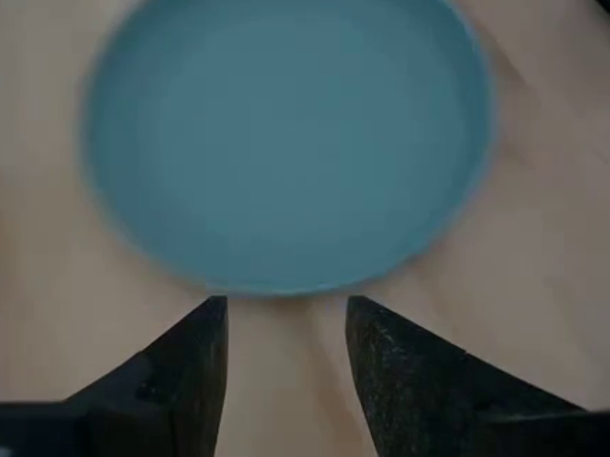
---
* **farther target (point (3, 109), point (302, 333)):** point (3, 109)
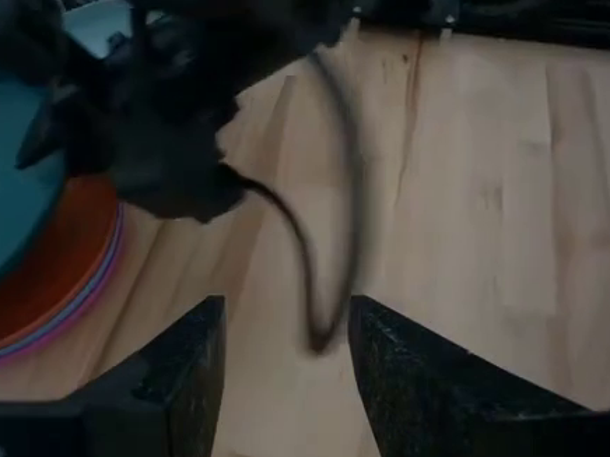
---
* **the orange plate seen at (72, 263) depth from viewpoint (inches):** 11.2
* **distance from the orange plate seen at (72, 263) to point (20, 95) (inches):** 6.0
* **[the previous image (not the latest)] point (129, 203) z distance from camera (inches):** 8.0
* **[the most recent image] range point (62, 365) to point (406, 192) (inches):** 12.7
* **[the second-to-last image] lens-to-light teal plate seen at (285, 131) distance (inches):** 9.0
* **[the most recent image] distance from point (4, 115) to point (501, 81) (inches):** 19.6
